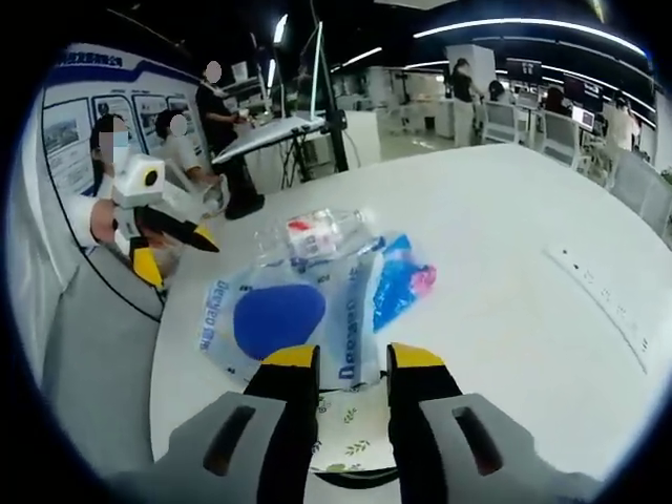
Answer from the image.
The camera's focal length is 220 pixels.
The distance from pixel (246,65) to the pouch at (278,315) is 507.9 cm.
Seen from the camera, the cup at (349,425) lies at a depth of 13.2 cm.
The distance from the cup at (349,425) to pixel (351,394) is 6.6 cm.
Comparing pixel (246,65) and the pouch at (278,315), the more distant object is pixel (246,65).
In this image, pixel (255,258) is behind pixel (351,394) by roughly 21.7 cm.
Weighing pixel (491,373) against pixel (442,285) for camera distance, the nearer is pixel (491,373).
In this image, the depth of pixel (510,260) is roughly 23.2 cm.
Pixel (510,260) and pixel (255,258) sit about 36.4 cm from each other.
